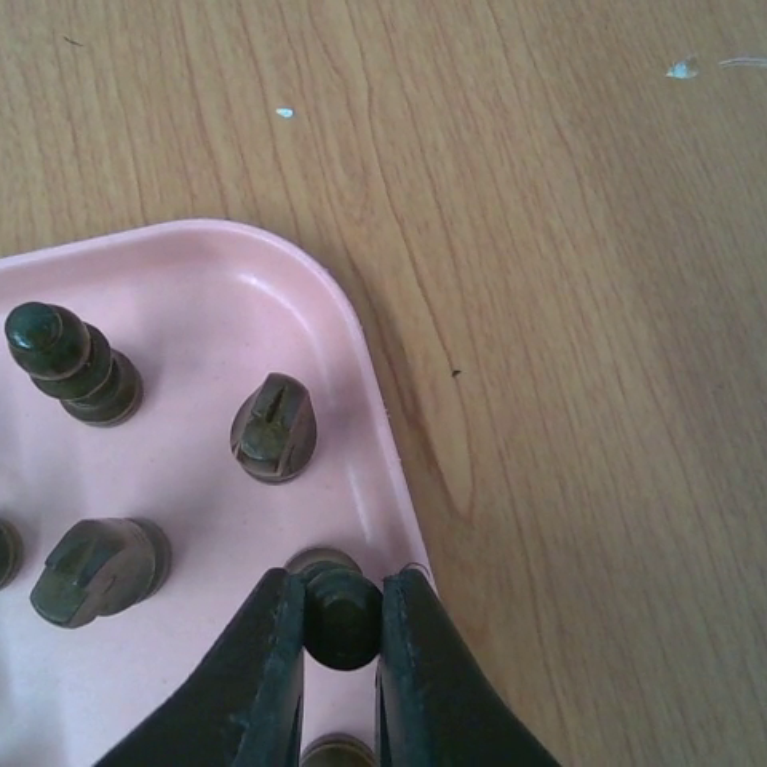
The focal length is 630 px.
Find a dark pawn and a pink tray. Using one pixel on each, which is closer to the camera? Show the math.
Dark pawn: at (67, 355), depth ≈ 10.3 cm
Pink tray: at (213, 304), depth ≈ 14.2 cm
Comparison: 10.3 < 14.2
Closer to the camera: dark pawn
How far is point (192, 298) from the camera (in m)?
0.142
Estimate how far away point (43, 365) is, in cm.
10.1
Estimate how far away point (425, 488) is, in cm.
13.7
